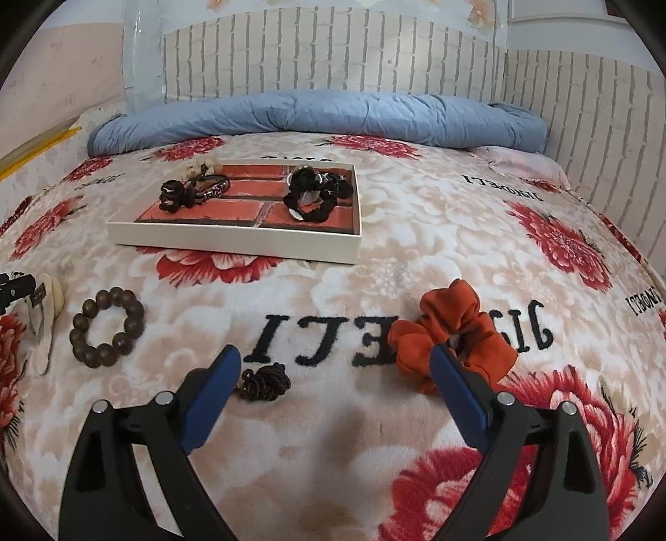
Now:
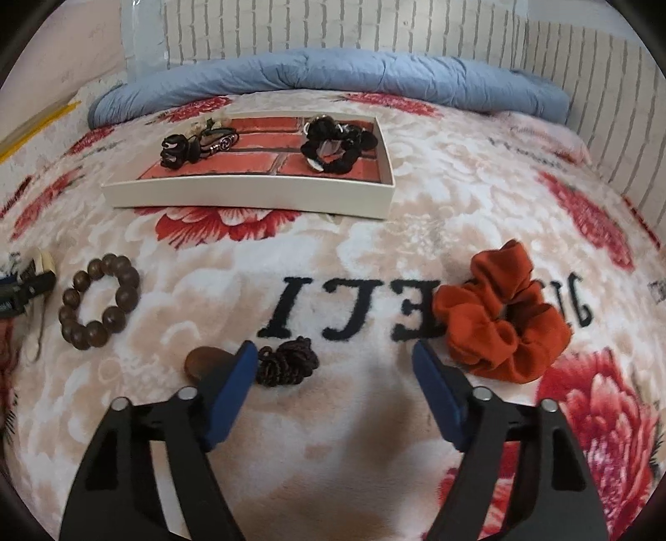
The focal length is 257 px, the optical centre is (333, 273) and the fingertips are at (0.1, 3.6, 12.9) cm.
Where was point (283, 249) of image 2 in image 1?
[266, 291]
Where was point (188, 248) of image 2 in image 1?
[186, 288]
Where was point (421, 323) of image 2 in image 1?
[378, 352]
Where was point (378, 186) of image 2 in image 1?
[346, 236]
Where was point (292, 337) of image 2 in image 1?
[271, 363]
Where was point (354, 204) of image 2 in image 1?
[327, 252]
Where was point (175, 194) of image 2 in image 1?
[173, 238]
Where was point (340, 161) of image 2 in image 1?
[318, 210]
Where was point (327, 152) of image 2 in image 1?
[308, 201]
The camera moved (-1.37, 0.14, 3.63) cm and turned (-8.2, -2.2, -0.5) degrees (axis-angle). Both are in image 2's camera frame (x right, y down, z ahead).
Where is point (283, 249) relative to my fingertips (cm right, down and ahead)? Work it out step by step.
Match in image 1: (266, 291)
Lens distortion: small
With the camera's turn undone = (266, 291) rotated by (8.2, 2.2, 0.5) degrees = (276, 254)
Disparity in x = 276 - 283 = -7 px, too small to triangulate
Estimated depth ≈ 18.9 cm
Right of the camera = (x - centre x) × depth / focal length = (283 - 333) × 18.9 / 257 = -3.7 cm
Down from the camera = (y - centre y) × depth / focal length = (249 - 273) × 18.9 / 257 = -1.8 cm
From the fingertips = (right, down, depth) - fingertips = (-3.7, -1.8, 18.9) - (0.1, 3.6, 12.9) = (-3.8, -5.4, 6.0) cm
Between the fingers? no
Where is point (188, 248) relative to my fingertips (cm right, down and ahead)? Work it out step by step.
Match in image 1: (186, 288)
Lens distortion: too large to triangulate
Estimated depth ≈ 18.4 cm
Right of the camera ≈ -11.8 cm
Down from the camera ≈ -2.0 cm
From the fingertips = (right, down, depth) - fingertips = (-11.8, -2.0, 18.4) - (0.1, 3.6, 12.9) = (-11.9, -5.6, 5.5) cm
Between the fingers? no
